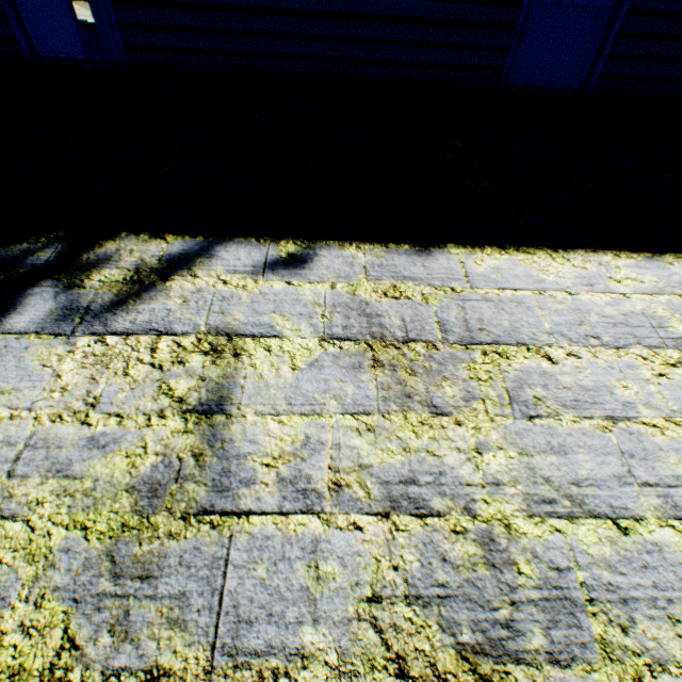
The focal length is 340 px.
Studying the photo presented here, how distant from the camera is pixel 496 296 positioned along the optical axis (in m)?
1.86

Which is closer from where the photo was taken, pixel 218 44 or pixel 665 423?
pixel 665 423

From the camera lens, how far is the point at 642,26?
3430 millimetres

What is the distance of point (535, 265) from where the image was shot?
203 centimetres

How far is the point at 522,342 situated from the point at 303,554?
1.35 m

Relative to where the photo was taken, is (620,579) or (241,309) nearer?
(620,579)

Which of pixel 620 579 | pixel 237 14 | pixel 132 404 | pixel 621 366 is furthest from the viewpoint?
pixel 237 14

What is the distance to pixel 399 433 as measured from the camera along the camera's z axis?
4.50 feet

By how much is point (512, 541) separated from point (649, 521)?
0.52 metres

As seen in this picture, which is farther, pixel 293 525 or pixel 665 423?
pixel 665 423

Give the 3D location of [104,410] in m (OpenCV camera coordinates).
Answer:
(-0.95, 0.28, 1.37)

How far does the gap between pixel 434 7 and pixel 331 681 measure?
491 centimetres

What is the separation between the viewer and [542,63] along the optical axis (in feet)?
25.5

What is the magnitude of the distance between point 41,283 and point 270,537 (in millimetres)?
1734

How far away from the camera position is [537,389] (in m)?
1.52

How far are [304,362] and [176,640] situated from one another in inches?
39.3

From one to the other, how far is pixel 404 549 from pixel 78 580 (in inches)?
40.1

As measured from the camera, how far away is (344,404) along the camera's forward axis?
143 centimetres

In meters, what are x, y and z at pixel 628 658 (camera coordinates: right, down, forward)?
(0.84, 0.93, 1.00)

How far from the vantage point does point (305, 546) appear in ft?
3.68

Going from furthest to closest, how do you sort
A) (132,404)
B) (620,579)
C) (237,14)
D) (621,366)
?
(237,14) > (621,366) > (132,404) > (620,579)

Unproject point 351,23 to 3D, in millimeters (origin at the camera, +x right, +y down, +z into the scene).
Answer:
(101, -3159, 3398)

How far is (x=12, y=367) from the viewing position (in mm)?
1465
